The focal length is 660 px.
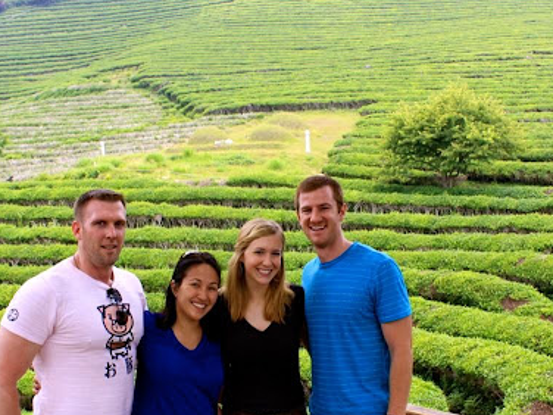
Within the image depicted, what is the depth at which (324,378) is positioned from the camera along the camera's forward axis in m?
3.53

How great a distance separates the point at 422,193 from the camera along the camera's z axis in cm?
2409

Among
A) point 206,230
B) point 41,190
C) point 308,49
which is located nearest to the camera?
point 206,230

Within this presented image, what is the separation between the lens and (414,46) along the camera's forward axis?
2121 inches

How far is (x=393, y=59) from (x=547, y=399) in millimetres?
43855

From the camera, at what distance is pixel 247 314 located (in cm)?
351

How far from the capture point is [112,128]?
4310cm

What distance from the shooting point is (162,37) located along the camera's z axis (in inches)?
2679

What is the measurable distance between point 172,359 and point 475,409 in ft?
29.5

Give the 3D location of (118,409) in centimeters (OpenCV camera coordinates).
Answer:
(-80, 102, 330)

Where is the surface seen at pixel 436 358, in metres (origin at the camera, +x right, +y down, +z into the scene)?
(2.85, 2.70, 11.71)

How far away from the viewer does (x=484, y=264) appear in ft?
53.7

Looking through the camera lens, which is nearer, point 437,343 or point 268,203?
point 437,343

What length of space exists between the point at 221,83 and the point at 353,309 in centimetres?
4712

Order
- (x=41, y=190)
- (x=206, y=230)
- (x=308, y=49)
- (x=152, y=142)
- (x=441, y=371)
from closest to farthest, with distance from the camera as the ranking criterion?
(x=441, y=371)
(x=206, y=230)
(x=41, y=190)
(x=152, y=142)
(x=308, y=49)

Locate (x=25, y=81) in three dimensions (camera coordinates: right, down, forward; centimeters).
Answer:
(-2346, -1173, 6273)

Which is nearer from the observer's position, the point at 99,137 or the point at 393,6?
the point at 99,137

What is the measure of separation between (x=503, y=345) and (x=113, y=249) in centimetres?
965

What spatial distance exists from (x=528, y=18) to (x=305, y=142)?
118 ft

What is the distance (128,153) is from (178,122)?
26.4 feet

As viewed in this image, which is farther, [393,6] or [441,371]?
[393,6]

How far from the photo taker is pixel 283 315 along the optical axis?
11.4 feet

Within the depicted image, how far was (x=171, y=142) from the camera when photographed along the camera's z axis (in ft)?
119
